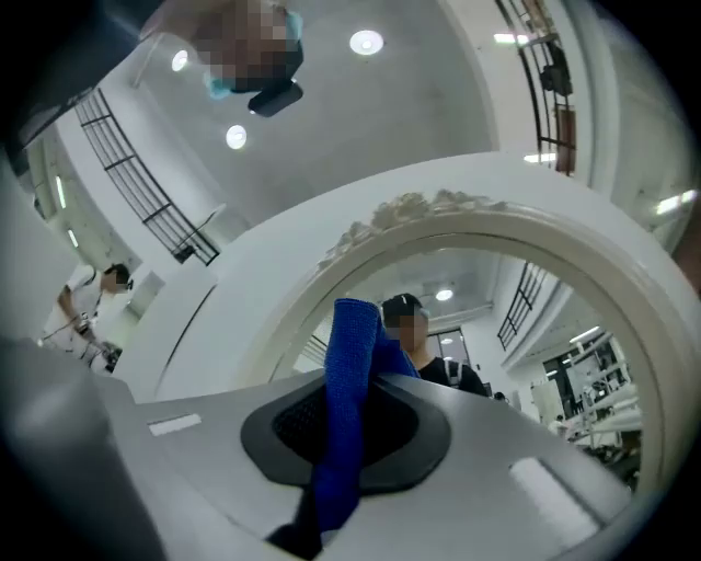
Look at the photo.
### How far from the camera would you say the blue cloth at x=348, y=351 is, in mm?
86 millimetres

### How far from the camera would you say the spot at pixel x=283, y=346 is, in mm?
234 millimetres

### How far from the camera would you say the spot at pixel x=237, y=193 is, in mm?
3237 millimetres

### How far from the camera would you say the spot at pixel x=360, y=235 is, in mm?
281 millimetres

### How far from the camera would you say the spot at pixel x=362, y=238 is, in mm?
278 millimetres

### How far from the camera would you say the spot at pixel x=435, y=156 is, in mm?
2597 millimetres

